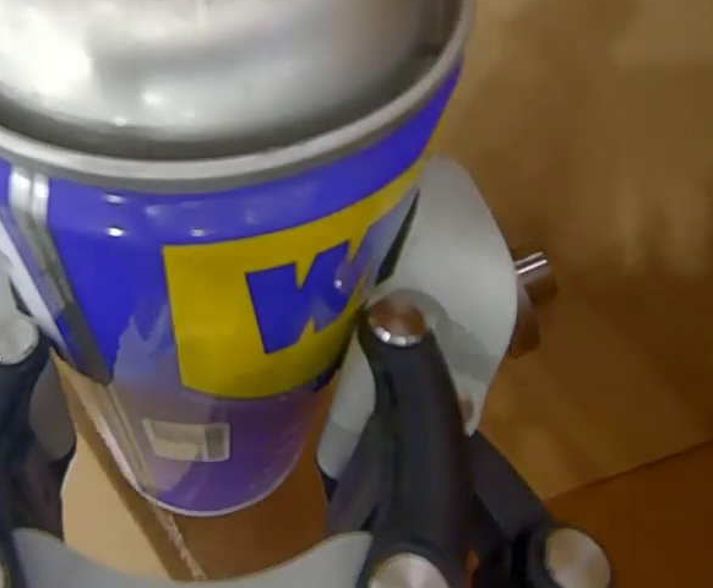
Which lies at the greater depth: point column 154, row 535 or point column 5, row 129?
point column 154, row 535
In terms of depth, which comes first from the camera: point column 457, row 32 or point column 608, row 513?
point column 457, row 32
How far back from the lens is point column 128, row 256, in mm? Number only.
58
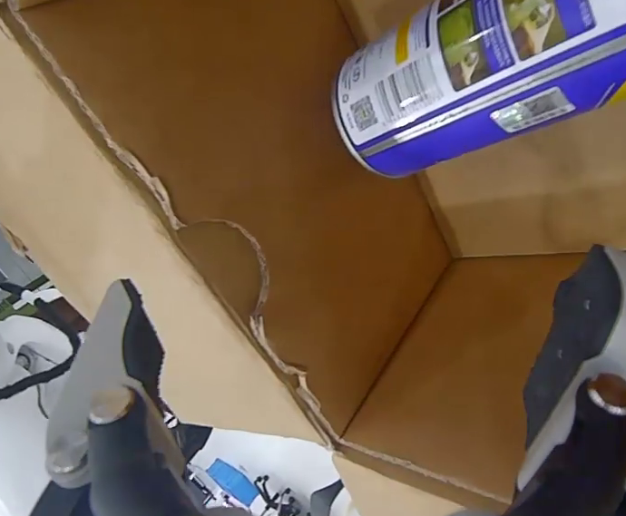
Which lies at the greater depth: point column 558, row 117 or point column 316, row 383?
point column 316, row 383
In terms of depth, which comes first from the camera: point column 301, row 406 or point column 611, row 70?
point column 611, row 70
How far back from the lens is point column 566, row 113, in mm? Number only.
143
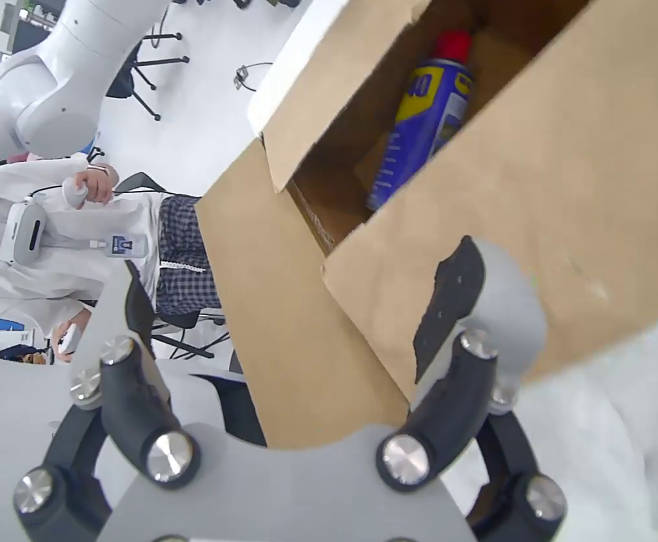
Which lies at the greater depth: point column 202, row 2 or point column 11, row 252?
point column 202, row 2
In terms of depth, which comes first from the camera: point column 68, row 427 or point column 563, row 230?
point column 68, row 427
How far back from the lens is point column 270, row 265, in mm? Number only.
281
